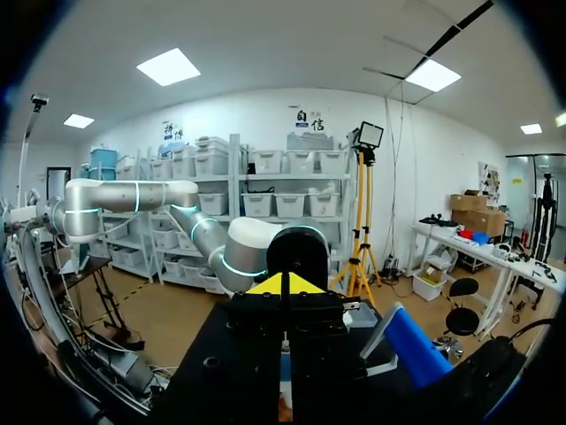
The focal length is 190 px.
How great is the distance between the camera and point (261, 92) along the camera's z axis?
220.4 centimetres

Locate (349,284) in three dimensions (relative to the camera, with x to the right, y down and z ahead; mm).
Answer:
(679, 839, 1809)

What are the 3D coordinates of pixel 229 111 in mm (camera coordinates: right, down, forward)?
(-785, -1310, 2238)

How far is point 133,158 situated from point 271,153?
2122 mm

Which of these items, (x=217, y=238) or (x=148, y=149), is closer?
(x=217, y=238)

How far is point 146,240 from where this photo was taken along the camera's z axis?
212.0 cm

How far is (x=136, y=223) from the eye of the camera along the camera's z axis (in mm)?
2357

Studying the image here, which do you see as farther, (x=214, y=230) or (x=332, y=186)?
(x=332, y=186)

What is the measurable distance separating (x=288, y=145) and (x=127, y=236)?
291.9cm

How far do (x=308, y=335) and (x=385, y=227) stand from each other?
2667mm

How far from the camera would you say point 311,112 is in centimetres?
222.0

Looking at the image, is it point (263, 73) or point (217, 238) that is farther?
point (263, 73)

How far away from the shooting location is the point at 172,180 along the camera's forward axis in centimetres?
187.0

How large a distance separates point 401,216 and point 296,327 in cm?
282.4

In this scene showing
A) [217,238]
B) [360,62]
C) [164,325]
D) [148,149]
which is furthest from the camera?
[148,149]

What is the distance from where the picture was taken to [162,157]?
228.1 centimetres

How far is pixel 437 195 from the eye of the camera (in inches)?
90.54

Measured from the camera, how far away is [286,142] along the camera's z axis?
7.435 ft

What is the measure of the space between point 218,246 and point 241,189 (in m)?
1.730

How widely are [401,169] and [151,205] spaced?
279.5 cm

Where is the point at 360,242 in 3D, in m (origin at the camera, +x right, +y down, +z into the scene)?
(0.932, 0.448, 2.210)

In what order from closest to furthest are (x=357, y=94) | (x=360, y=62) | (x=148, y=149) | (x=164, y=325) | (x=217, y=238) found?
(x=217, y=238) < (x=164, y=325) < (x=360, y=62) < (x=148, y=149) < (x=357, y=94)

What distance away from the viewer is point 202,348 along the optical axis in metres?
0.432
